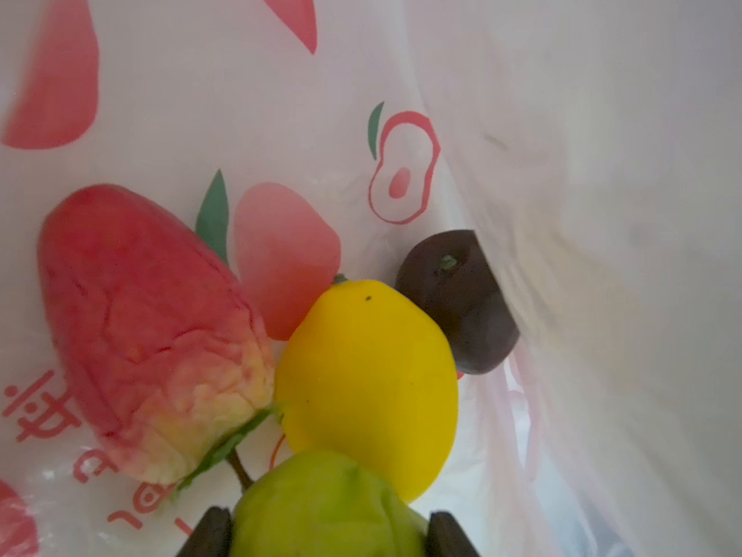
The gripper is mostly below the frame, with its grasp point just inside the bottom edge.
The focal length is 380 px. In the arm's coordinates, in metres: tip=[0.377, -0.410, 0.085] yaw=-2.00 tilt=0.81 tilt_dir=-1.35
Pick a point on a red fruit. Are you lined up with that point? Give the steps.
Red fruit: pixel (285, 243)
Going straight down, the gripper lands at: (328, 537)
Error right in the picture ≈ 0.028 m (measured in the arm's xy plane; from this camera angle, the point appears left of the landing spot)
Error up in the picture ≈ 0.079 m
Picture right, in the arm's axes = (cos(yaw), sin(yaw)) = (cos(-2.00), sin(-2.00)) = (-0.416, -0.909)
Picture up, in the arm's axes = (-sin(yaw), cos(yaw)) = (0.909, -0.416)
Move = error right · picture right + error up · picture up = 0.028 · (-0.416, -0.909) + 0.079 · (0.909, -0.416) = (0.060, -0.058) m
Target = tip + move = (0.377, -0.410) + (0.060, -0.058) = (0.437, -0.468) m
Distance to move = √(0.060² + (-0.058)²) = 0.083 m
Lined up (within 0.02 m)? 0.083 ≥ 0.02, so no
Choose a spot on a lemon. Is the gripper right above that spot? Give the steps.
Lemon: pixel (365, 371)
Going straight down, the gripper lands at: (328, 537)
Error right in the picture ≈ 0.036 m
Error up in the picture ≈ 0.033 m
Picture right, in the arm's axes = (cos(yaw), sin(yaw)) = (cos(-2.00), sin(-2.00)) = (-0.416, -0.909)
Picture up, in the arm's axes = (-sin(yaw), cos(yaw)) = (0.909, -0.416)
Move = error right · picture right + error up · picture up = 0.036 · (-0.416, -0.909) + 0.033 · (0.909, -0.416) = (0.015, -0.046) m
Target = tip + move = (0.377, -0.410) + (0.015, -0.046) = (0.392, -0.456) m
Distance to move = √(0.015² + (-0.046)²) = 0.048 m
Lined up (within 0.02 m)? 0.048 ≥ 0.02, so no
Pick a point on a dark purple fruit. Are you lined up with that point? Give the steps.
Dark purple fruit: pixel (444, 276)
Going straight down, the gripper lands at: (328, 537)
Error right in the picture ≈ 0.074 m
Error up in the picture ≈ 0.066 m
Picture right, in the arm's axes = (cos(yaw), sin(yaw)) = (cos(-2.00), sin(-2.00)) = (-0.416, -0.909)
Picture up, in the arm's axes = (-sin(yaw), cos(yaw)) = (0.909, -0.416)
Move = error right · picture right + error up · picture up = 0.074 · (-0.416, -0.909) + 0.066 · (0.909, -0.416) = (0.029, -0.095) m
Target = tip + move = (0.377, -0.410) + (0.029, -0.095) = (0.406, -0.505) m
Distance to move = √(0.029² + (-0.095)²) = 0.099 m
Lined up (within 0.02 m)? 0.099 ≥ 0.02, so no
